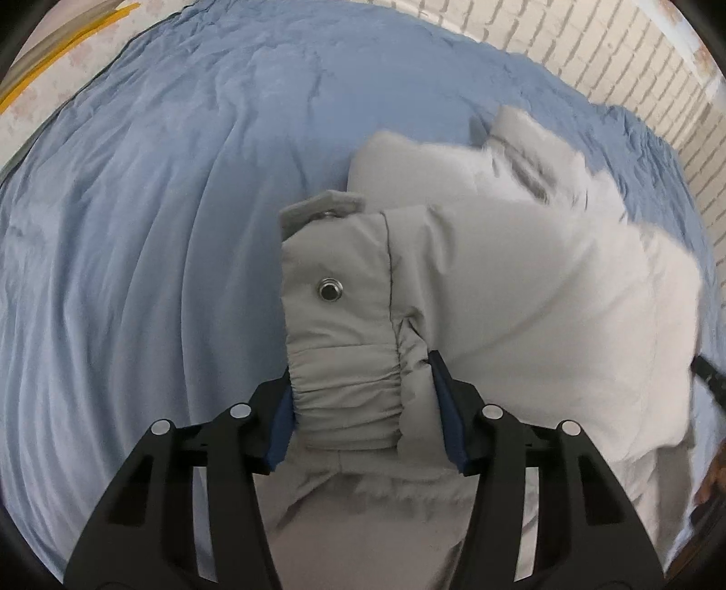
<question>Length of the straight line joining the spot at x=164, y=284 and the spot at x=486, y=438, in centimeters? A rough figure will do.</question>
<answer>21</answer>
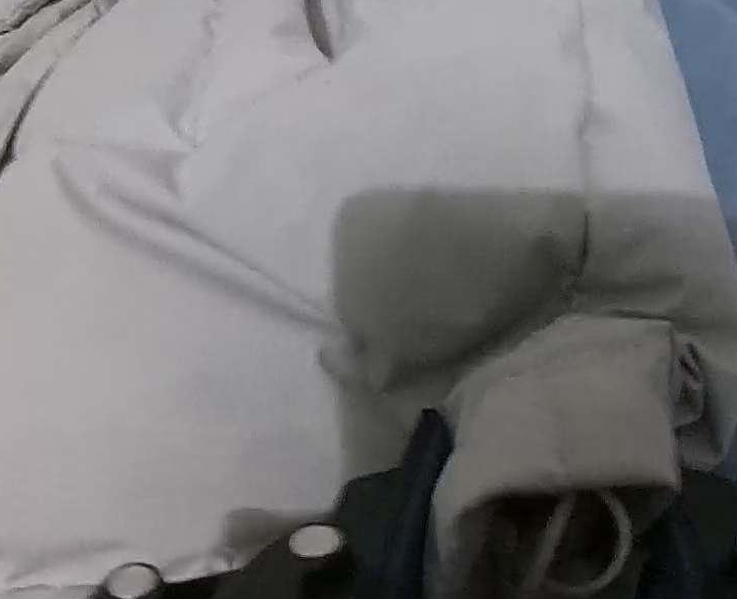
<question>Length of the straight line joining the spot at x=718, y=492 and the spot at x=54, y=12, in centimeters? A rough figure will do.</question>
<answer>47</answer>
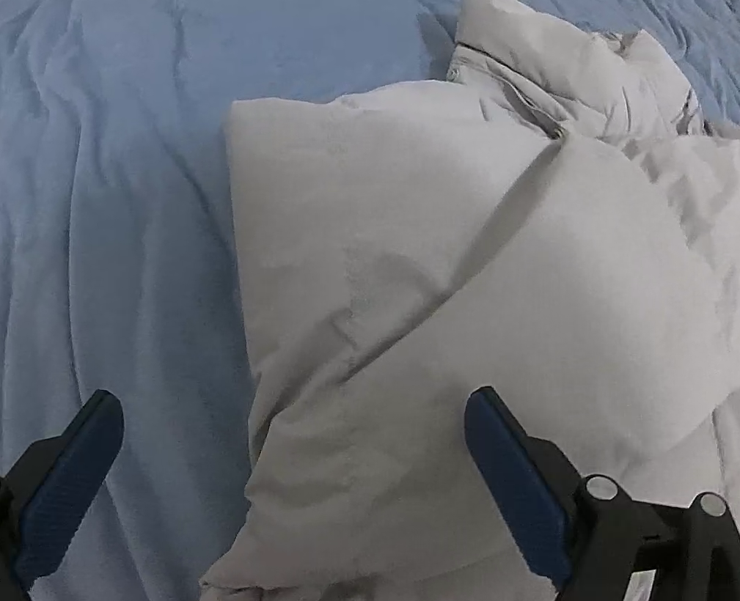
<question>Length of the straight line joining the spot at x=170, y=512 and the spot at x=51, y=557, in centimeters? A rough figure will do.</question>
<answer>13</answer>
